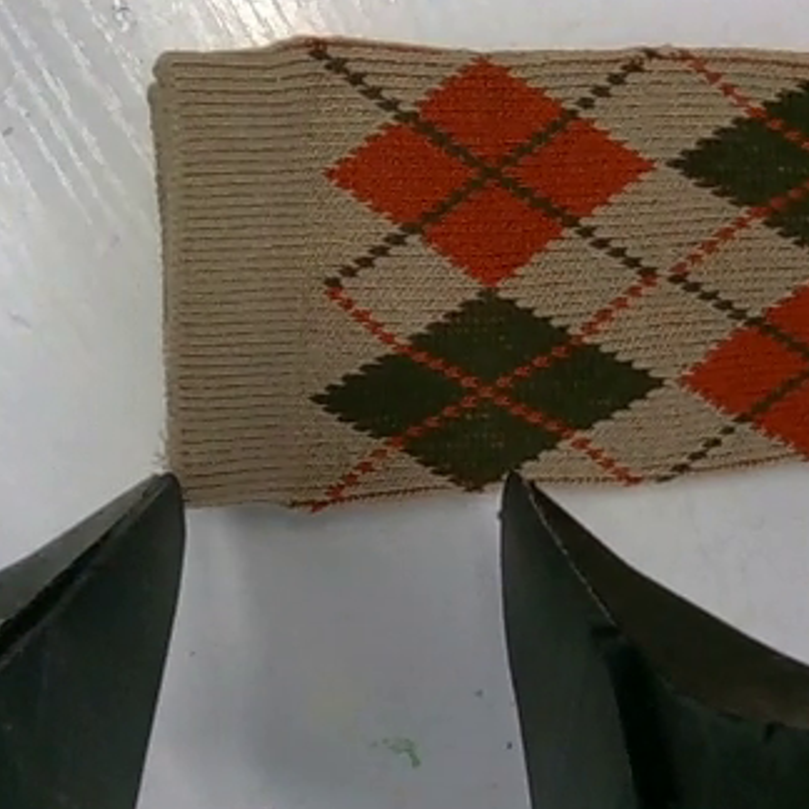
Operator: is the gripper right of the argyle sock at x=627, y=290
True or false?
Robot: false
Operator: From the fingertips, how far forward (along the gripper axis) is the argyle sock at x=627, y=290?
Robot: About 4.1cm.
